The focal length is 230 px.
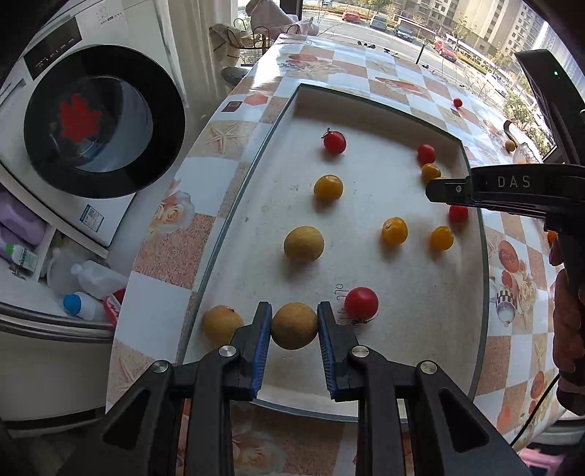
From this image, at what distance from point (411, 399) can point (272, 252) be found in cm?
13.5

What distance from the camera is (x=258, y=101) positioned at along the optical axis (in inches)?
9.52

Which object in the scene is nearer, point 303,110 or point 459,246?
point 459,246

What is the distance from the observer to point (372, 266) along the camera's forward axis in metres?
0.169

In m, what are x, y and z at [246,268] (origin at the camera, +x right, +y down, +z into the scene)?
(-0.036, 0.013, 0.164)

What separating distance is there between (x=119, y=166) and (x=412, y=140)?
71.7 cm

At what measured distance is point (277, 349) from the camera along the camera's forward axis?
14.5 centimetres

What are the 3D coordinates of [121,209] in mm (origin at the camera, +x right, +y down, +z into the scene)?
(-702, -167, 706)

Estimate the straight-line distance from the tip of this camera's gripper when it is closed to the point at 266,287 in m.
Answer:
0.036

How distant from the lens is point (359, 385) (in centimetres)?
6.5

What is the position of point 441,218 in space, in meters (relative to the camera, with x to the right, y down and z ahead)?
(0.148, -0.032, 0.191)

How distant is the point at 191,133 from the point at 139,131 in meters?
0.581

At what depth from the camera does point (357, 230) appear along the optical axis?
0.179 metres

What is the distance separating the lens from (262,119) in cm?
22.7

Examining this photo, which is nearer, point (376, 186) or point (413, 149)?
point (376, 186)

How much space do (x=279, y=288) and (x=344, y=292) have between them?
0.156 ft

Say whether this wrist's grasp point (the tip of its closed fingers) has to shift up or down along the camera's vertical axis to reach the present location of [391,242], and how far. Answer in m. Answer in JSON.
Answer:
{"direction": "up", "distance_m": 0.041}

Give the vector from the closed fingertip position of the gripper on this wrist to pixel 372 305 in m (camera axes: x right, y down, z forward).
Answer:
(0.051, 0.002, 0.008)

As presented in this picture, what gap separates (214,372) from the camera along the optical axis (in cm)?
6.5

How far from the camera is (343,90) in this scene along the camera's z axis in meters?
0.262

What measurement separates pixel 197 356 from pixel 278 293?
7.3cm

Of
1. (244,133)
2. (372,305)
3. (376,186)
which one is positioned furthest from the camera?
(244,133)

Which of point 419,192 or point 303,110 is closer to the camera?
point 419,192

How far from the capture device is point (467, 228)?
6.98 inches

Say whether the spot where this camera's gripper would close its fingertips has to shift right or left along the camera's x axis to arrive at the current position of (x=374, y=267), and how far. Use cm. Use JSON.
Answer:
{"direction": "right", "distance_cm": 6.3}

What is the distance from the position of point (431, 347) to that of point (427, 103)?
0.378 m

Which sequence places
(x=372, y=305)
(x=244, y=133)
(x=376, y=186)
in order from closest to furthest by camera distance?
(x=372, y=305) → (x=376, y=186) → (x=244, y=133)
